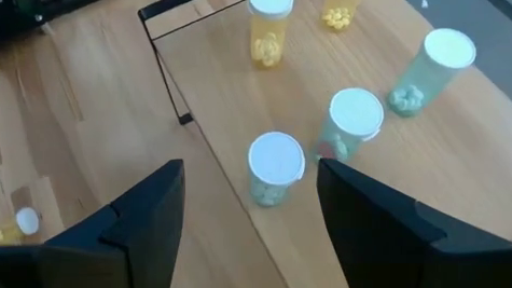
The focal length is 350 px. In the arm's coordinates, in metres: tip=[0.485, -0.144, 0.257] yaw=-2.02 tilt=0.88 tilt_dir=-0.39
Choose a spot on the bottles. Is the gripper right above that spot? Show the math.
Bottles: at (273, 168)
Going straight down, the gripper lands at: (255, 238)
Gap right in the image ≈ 0.008 m
Gap up in the image ≈ 0.020 m
Image right, in the arm's axes = (cos(yaw), sin(yaw)) = (cos(-2.02), sin(-2.02)) = (-0.434, -0.901)
Image up, in the arm's axes = (-sin(yaw), cos(yaw)) = (0.901, -0.434)
Move = gap right × image right + gap up × image up = 0.008 × (-0.434, -0.901) + 0.020 × (0.901, -0.434) = (0.015, -0.016) m
Goal = tip + move = (0.485, -0.144) + (0.015, -0.016) = (0.500, -0.160) m
Distance to move = √(0.015² + (-0.016)²) = 0.022 m
Lined up (within 0.02 m)? 0.022 ≥ 0.02, so no
